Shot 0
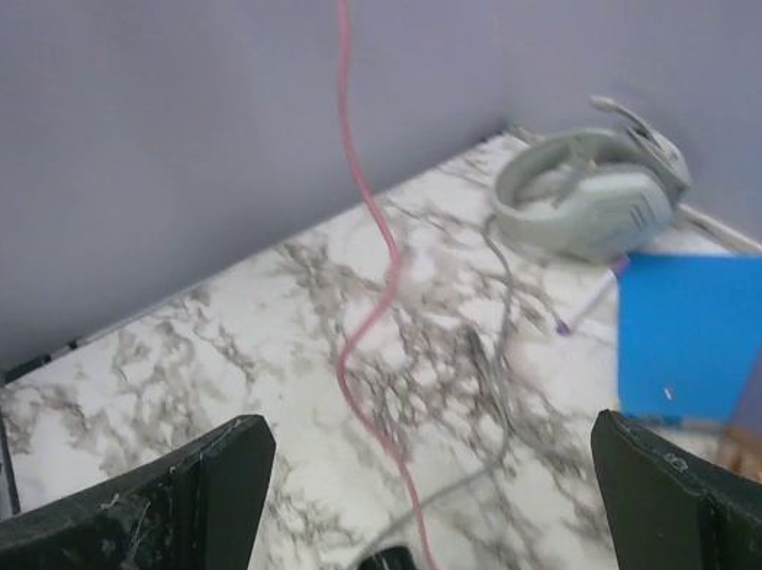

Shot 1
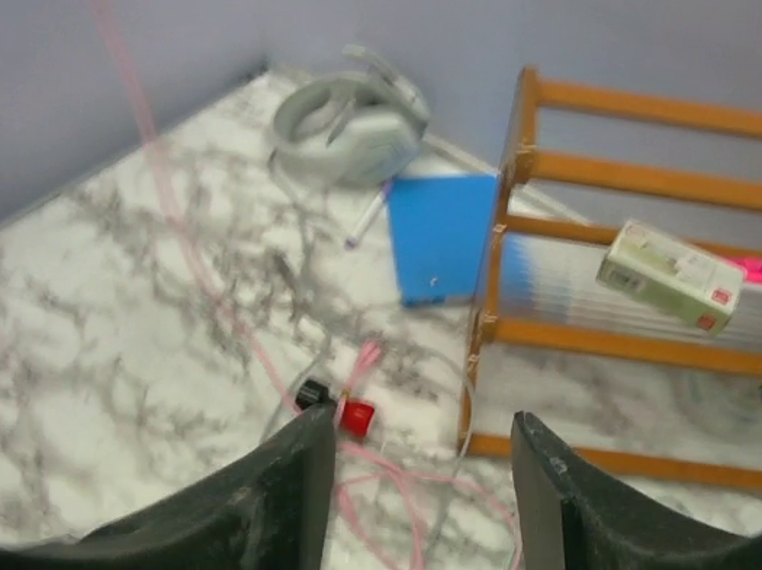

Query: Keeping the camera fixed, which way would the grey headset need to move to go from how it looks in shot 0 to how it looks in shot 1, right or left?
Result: left
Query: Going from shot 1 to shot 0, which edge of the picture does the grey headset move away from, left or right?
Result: left
